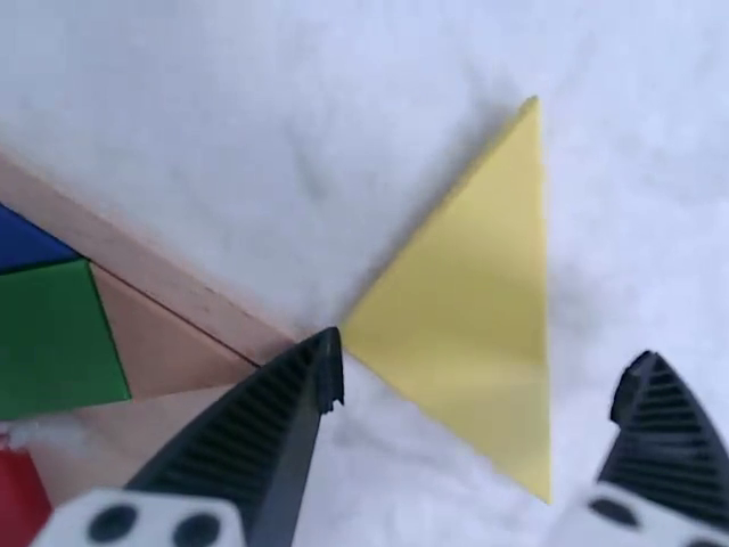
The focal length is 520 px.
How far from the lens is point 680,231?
11.9 centimetres

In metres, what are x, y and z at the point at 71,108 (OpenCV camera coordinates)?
(-0.071, -0.039, 0.129)

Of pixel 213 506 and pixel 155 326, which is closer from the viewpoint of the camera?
pixel 213 506

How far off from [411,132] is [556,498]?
0.104 m

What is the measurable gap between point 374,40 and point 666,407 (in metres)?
0.097

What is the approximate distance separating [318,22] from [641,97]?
73 mm

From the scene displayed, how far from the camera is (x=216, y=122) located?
0.127 m

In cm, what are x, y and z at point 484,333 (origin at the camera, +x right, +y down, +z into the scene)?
(3.2, 1.7, 13.0)

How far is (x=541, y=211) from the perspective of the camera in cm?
12.1

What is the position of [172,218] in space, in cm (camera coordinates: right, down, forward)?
(-4.8, -1.2, 13.5)

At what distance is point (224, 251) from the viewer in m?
0.138

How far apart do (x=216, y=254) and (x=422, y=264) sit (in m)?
0.055

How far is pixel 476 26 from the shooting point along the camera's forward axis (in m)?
0.114

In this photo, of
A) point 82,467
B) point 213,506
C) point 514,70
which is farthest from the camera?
point 82,467

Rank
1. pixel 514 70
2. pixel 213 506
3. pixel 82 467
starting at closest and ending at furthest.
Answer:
pixel 213 506
pixel 514 70
pixel 82 467

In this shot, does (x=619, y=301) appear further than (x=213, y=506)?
Yes

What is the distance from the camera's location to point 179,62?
0.123 m

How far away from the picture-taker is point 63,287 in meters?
0.129

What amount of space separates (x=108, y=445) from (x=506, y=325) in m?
0.116

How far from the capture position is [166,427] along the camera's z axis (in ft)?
0.480

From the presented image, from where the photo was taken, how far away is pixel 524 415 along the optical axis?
13.5 centimetres

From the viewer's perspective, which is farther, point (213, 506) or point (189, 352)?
point (189, 352)

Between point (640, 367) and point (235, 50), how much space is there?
114 millimetres
